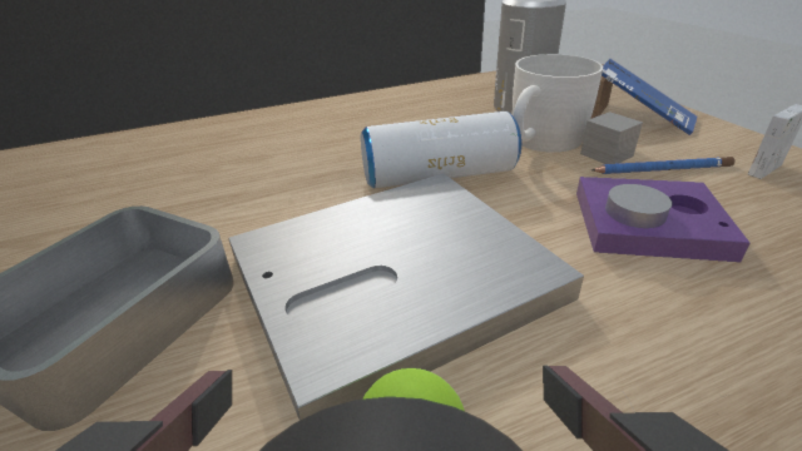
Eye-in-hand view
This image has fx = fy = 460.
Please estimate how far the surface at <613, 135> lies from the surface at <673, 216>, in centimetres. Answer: 11.4
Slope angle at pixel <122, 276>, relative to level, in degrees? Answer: 0
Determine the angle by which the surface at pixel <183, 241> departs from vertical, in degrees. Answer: 0
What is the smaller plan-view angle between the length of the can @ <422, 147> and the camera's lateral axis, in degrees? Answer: 12
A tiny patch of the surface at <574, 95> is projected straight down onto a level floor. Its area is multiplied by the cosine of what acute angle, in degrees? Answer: 89
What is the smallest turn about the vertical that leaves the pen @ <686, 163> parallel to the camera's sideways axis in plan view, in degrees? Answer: 4
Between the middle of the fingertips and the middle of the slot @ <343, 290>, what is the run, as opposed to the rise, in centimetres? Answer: 10.7
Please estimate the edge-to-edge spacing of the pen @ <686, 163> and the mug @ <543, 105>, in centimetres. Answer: 4.6
